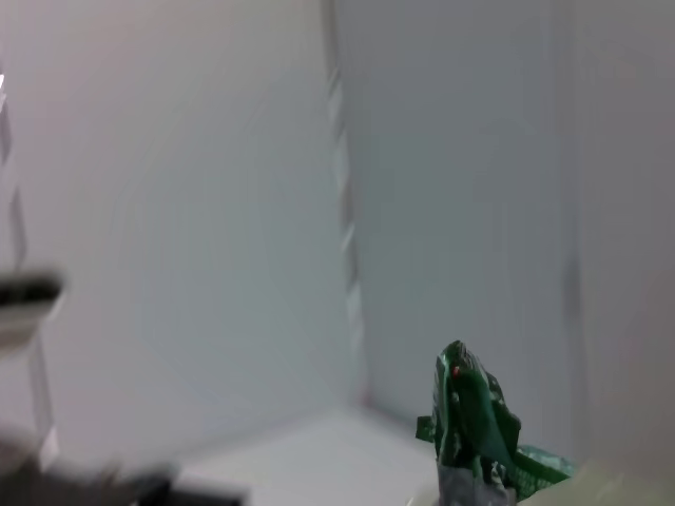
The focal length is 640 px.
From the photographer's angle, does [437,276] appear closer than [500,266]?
No

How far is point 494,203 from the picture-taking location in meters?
0.595

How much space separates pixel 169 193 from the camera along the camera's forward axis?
78.8 centimetres

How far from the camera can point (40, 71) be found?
71.5 centimetres

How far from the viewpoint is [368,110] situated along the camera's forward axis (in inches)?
30.24

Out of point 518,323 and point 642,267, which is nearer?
point 642,267

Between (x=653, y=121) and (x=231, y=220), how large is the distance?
526mm

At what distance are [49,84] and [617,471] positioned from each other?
688mm

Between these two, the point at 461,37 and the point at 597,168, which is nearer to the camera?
the point at 597,168

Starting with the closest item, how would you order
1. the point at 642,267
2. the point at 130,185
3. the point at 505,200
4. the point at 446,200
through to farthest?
the point at 642,267, the point at 505,200, the point at 446,200, the point at 130,185

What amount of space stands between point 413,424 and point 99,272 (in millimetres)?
414

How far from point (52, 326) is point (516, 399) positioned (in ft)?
1.689

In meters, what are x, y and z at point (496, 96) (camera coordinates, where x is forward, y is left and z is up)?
(0.574, -0.135, 0.141)

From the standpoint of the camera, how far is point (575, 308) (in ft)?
1.729

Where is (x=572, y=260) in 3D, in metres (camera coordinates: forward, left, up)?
(0.523, -0.185, -0.005)

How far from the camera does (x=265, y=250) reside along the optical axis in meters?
0.849

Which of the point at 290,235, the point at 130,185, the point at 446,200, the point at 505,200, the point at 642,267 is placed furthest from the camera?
the point at 290,235

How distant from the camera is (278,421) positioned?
869mm

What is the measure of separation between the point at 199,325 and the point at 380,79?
1.234 feet

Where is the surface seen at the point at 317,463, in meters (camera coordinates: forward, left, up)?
(0.796, 0.033, -0.259)

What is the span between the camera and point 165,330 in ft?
2.603

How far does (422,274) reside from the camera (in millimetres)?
712

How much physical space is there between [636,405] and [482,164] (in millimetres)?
246
